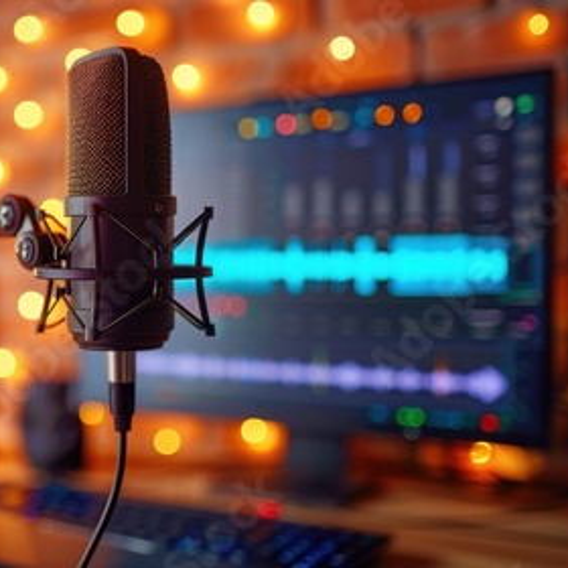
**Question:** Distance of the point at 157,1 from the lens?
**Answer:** 5.6 feet

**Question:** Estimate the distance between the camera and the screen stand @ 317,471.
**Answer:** 5.0 feet

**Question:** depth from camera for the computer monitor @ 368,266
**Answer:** 4.8 feet

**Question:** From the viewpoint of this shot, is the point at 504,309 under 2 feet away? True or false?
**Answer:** false

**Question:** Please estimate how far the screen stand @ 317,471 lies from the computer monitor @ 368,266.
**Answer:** 0.7 feet

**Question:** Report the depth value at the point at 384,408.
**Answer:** 4.8 feet

